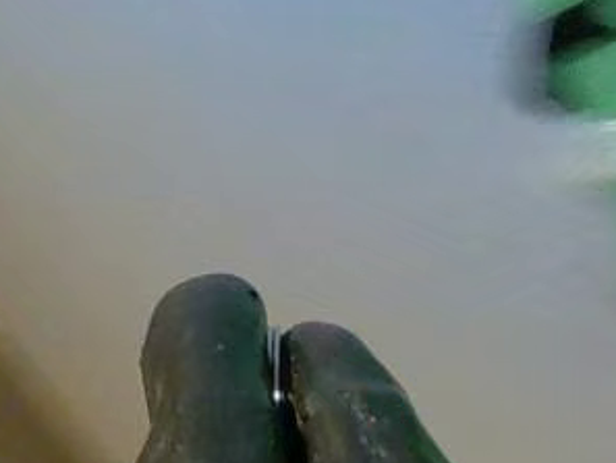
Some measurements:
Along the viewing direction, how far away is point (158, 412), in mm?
73 mm
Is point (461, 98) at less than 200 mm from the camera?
nope
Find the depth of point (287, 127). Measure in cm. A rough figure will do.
41 cm
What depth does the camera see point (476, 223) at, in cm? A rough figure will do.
37 cm
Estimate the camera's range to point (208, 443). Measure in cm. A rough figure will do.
7 cm
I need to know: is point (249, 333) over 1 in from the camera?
yep
